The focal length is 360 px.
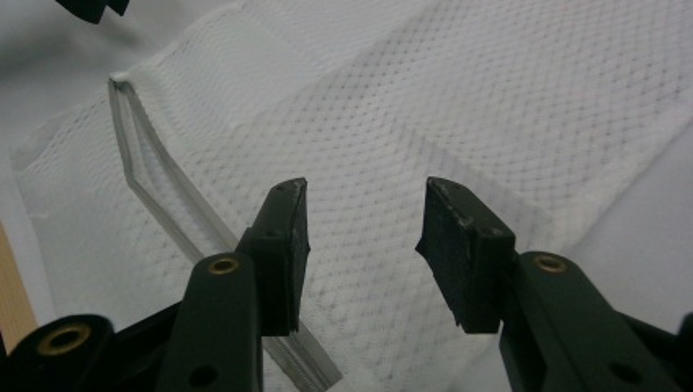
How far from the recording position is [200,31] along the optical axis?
26.4 centimetres

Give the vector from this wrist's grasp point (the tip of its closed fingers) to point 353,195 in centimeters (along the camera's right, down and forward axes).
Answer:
(-0.5, -0.9, 6.1)

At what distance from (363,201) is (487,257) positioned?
9.9 centimetres

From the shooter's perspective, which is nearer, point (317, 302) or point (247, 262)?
point (247, 262)

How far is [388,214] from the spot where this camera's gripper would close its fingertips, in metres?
0.055

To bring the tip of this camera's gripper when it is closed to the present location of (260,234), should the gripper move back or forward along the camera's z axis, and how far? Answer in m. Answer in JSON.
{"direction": "back", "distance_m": 0.035}

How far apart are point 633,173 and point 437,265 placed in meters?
0.124

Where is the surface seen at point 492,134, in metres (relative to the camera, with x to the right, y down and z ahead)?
(0.075, -0.031, 0.179)

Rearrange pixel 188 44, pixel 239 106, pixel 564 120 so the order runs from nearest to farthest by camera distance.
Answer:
1. pixel 564 120
2. pixel 239 106
3. pixel 188 44

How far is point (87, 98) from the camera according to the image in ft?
0.849

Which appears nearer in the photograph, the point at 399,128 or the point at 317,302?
the point at 317,302

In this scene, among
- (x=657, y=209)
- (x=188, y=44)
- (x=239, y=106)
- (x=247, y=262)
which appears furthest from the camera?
(x=188, y=44)

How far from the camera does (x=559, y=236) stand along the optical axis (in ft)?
0.486

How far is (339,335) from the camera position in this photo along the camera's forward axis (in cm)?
14.3

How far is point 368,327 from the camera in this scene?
0.468 feet

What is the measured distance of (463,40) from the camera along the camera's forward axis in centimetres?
21.3

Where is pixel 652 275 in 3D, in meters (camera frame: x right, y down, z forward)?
(0.120, 0.031, 0.137)

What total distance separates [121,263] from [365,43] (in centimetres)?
18.8

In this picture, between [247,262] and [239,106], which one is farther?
[239,106]

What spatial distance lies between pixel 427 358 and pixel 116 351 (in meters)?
0.108

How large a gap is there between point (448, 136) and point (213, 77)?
0.156 meters

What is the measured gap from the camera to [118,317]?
164 millimetres

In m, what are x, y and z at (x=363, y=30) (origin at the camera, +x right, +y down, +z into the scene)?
(0.012, -0.110, 0.232)

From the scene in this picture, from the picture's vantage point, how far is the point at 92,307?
6.81 inches

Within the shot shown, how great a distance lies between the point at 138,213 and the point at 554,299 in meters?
0.195

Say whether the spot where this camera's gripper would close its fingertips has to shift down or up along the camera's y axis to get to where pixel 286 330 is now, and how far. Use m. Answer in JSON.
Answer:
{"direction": "down", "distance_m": 0.022}

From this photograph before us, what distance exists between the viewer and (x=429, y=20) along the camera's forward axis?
0.220 meters
